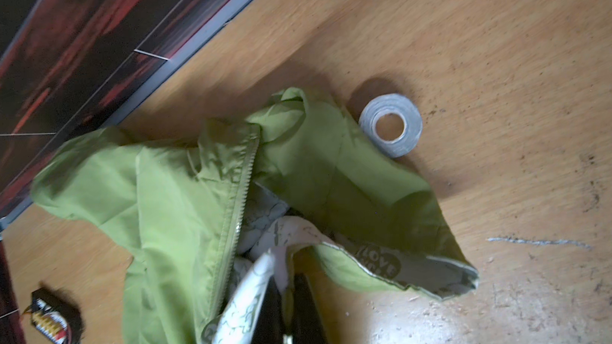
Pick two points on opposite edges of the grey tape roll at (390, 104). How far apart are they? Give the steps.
Physical size ≈ 5.4 cm
Edges: (372, 100), (414, 146)
Size in pixels = √((414 − 372)² + (146 − 100)²) = 62 px
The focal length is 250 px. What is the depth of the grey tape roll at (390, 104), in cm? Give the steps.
Distance = focal length × physical size ÷ size in pixels = 250 × 5.4 ÷ 62 = 21.8 cm
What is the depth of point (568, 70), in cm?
20.0
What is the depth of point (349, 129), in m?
0.22
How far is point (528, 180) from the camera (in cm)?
21.1
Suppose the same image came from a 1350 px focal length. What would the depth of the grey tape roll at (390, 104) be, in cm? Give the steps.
Distance = focal length × physical size ÷ size in pixels = 1350 × 5.4 ÷ 62 = 117.6 cm
